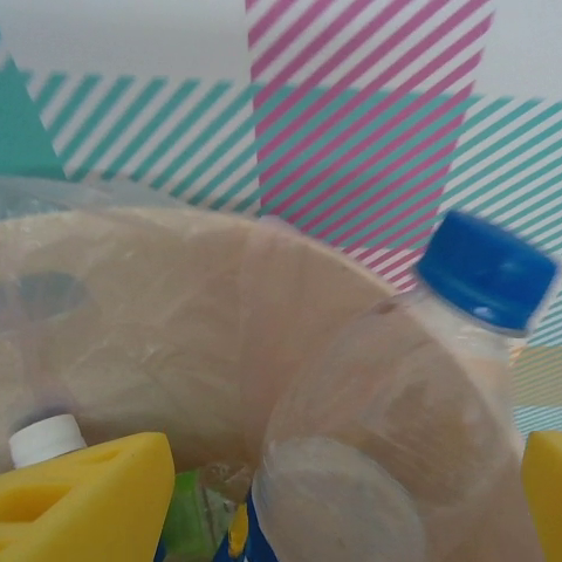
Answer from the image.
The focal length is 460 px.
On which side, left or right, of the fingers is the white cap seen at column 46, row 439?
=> left
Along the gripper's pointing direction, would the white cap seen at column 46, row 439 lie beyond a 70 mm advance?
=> yes
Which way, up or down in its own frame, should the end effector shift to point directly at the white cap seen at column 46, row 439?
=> down
